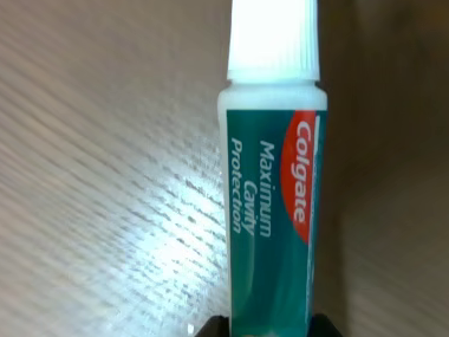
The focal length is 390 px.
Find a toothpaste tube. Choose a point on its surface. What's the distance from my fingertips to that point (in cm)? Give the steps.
Where the fingertips would meet: at (257, 334), depth ≈ 9.5 cm
Toothpaste tube: at (272, 198), depth ≈ 6.9 cm
Ahead = object depth - fingertip depth = 6.9 - 9.5 = -2.6 cm
Right of the fingertips ≈ 0.3 cm
Down from the fingertips ≈ -3.4 cm
Total distance = √(ahead² + right² + down²) = √((-2.6)² + 0.3² + (-3.4)²) = 4.3 cm
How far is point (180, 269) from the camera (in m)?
0.129
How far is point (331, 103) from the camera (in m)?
0.109
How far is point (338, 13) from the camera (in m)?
0.102
